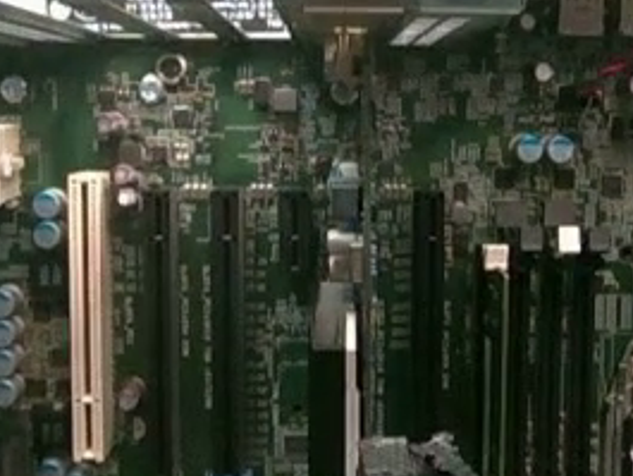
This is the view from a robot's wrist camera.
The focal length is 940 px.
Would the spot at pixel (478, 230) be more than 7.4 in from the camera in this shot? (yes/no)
Yes
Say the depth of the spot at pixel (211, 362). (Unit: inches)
11.7 in
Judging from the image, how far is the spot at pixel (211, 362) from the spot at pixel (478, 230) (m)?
0.092 m
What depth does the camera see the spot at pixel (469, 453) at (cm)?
29.6 cm
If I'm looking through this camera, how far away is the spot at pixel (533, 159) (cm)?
28.0 cm
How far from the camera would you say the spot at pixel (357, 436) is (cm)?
22.4 cm
